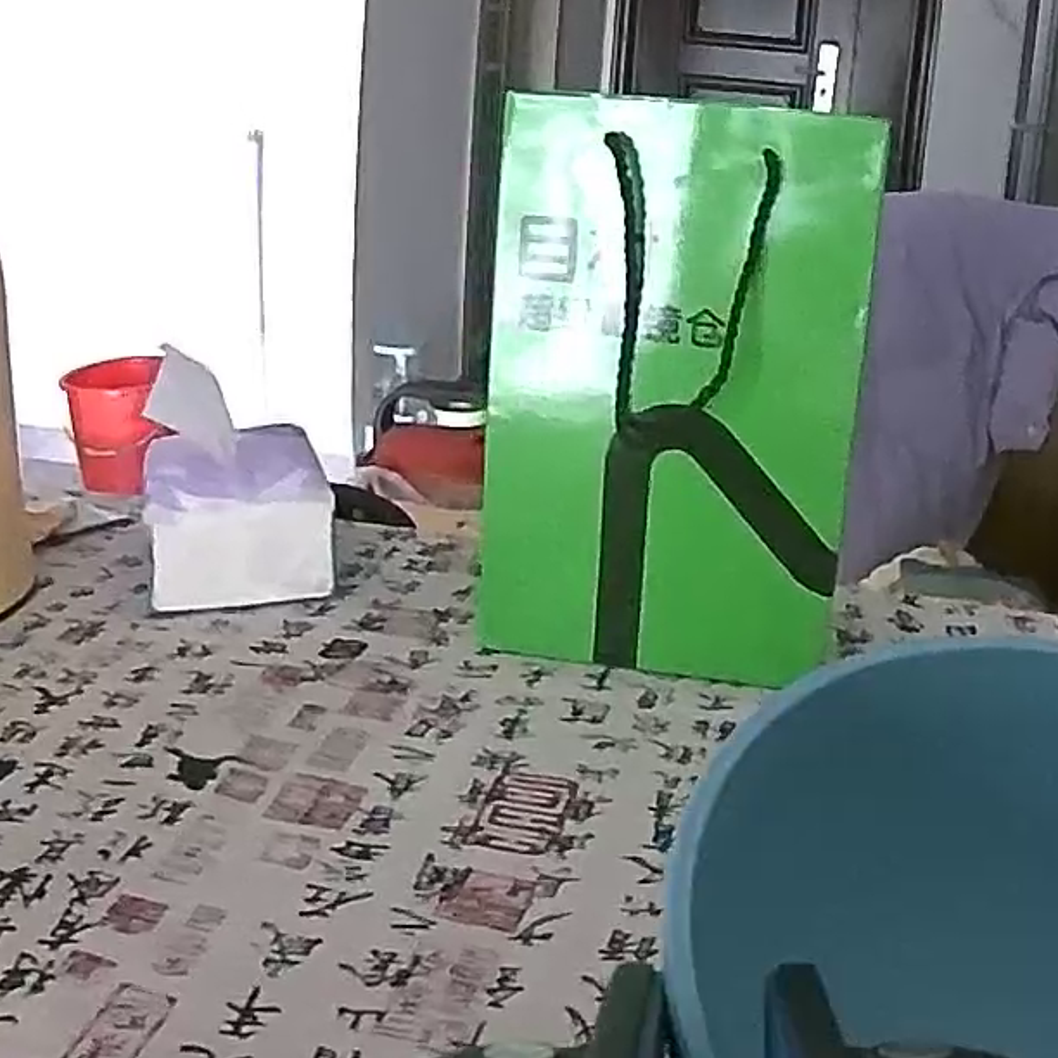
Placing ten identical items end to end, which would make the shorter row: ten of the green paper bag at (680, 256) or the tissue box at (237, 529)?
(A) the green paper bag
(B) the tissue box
B
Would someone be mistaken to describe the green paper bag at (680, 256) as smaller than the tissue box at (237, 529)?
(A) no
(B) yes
B
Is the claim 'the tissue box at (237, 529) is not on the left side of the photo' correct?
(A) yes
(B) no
B
